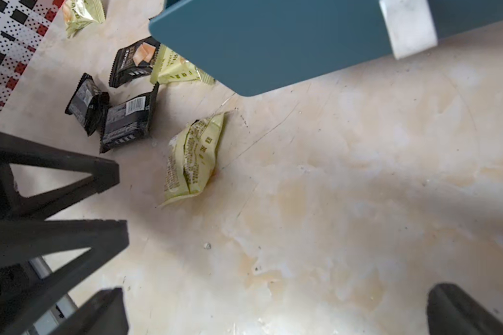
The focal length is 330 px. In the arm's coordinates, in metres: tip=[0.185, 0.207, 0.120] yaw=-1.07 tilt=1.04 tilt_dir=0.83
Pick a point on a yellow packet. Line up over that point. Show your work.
Yellow packet: at (193, 145)
Where the gripper would land: (372, 315)
Error right in the image ≈ -0.119 m
Error up in the image ≈ 0.112 m
Image right, in the arm's axes = (cos(yaw), sin(yaw)) = (cos(-1.07), sin(-1.07)) = (0.480, -0.877)
Image up, in the arm's axes = (-sin(yaw), cos(yaw)) = (0.877, 0.480)
Move = error right × image right + error up × image up = -0.119 × (0.480, -0.877) + 0.112 × (0.877, 0.480) = (0.041, 0.158) m
Goal = tip + move = (0.185, 0.207) + (0.041, 0.158) = (0.226, 0.365) m
Length of the move = √(0.041² + 0.158²) = 0.163 m
Lined up already (within 0.02 m)? 0.163 ≥ 0.02, so no
